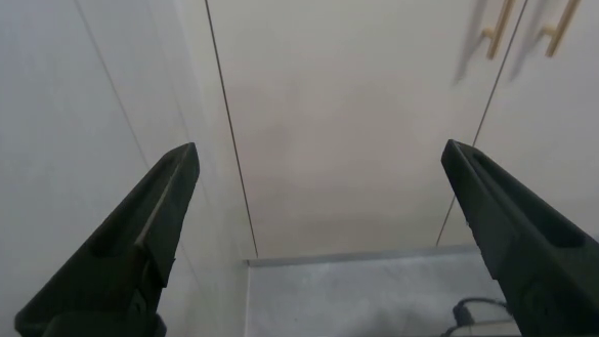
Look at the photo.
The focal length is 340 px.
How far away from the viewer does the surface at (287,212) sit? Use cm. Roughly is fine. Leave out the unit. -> 61
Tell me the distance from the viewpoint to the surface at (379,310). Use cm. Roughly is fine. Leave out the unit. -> 72
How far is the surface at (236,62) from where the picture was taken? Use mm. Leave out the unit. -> 403
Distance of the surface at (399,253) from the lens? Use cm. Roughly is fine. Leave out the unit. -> 80
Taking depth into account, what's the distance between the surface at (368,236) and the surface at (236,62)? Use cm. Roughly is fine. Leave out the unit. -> 45
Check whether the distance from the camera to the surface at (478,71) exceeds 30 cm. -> Yes
